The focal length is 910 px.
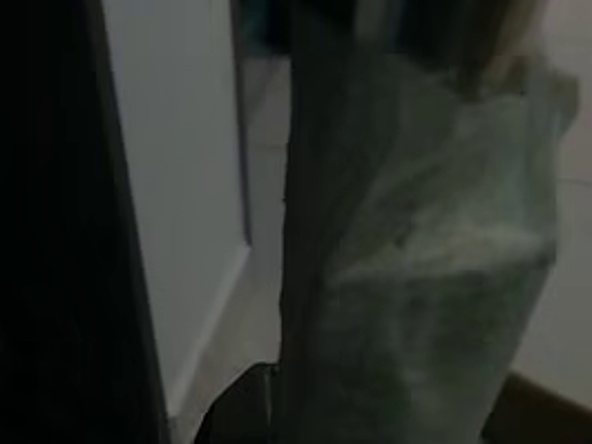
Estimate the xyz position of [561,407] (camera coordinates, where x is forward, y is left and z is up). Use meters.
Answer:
(0.890, -0.260, -0.183)

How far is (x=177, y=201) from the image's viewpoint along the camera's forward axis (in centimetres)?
92.1

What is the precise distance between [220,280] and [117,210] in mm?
348

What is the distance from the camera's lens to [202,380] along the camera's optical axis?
1.093 metres

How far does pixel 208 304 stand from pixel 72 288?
271 millimetres

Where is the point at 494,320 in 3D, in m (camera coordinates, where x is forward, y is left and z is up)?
(0.062, -0.013, -0.007)

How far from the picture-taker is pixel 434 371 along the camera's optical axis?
6.0 cm

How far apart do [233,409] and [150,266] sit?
791mm

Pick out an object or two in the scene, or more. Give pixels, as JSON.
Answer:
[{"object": "broom handle", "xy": [412, 329]}]

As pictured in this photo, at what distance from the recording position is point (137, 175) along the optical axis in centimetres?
81.1

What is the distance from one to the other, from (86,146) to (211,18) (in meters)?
0.258

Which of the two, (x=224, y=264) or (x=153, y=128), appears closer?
(x=153, y=128)

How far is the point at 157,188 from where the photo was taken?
2.825 feet

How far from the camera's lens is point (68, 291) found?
848mm

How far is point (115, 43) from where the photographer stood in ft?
2.407

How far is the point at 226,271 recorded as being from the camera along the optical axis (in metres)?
1.158
